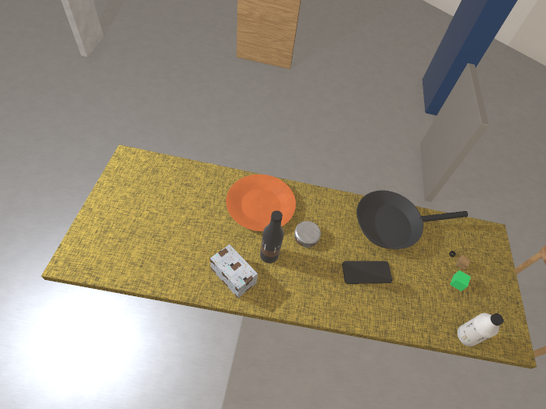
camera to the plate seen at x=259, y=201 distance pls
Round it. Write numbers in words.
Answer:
One hundred thirty centimetres.
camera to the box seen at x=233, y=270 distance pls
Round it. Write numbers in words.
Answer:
One hundred seven centimetres.
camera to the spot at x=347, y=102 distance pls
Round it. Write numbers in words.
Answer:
Two hundred seventy-eight centimetres.
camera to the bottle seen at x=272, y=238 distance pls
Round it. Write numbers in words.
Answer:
One hundred six centimetres.
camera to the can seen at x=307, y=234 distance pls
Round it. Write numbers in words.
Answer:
One hundred twenty-one centimetres.
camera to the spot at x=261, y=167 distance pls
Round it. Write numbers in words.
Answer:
Two hundred thirty-four centimetres.
